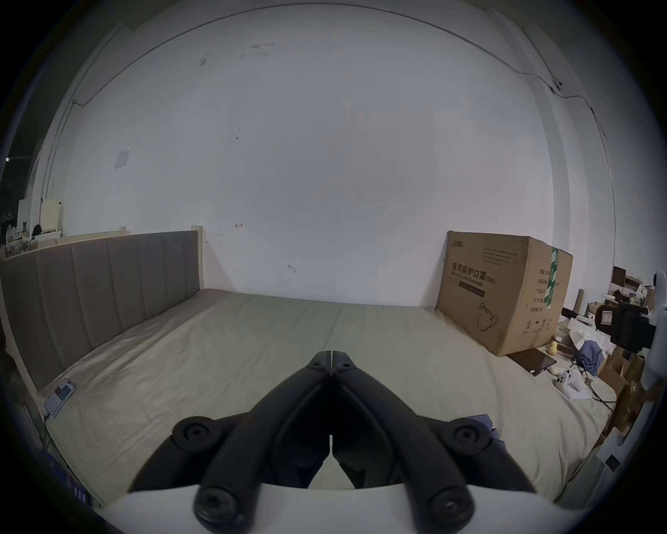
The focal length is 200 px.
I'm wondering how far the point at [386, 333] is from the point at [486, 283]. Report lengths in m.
0.523
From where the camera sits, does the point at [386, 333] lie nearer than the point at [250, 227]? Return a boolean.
true
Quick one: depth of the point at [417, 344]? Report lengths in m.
0.702
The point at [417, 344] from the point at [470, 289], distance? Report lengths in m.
0.433
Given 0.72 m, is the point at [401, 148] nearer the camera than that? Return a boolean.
false
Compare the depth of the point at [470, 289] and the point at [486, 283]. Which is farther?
point at [470, 289]
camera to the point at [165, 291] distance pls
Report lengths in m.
0.712
